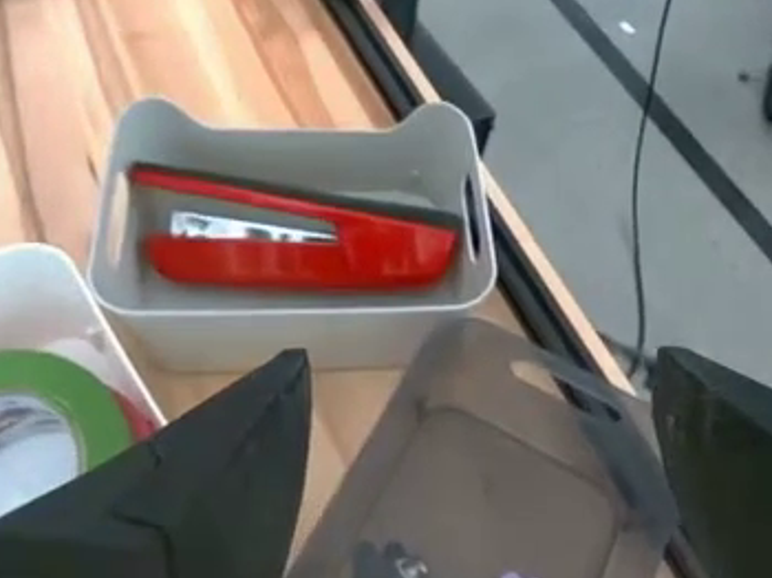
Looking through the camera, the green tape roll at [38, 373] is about 12.9 inches away.
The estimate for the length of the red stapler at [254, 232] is 6.6 inches.
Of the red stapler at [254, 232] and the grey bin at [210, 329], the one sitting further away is the red stapler.
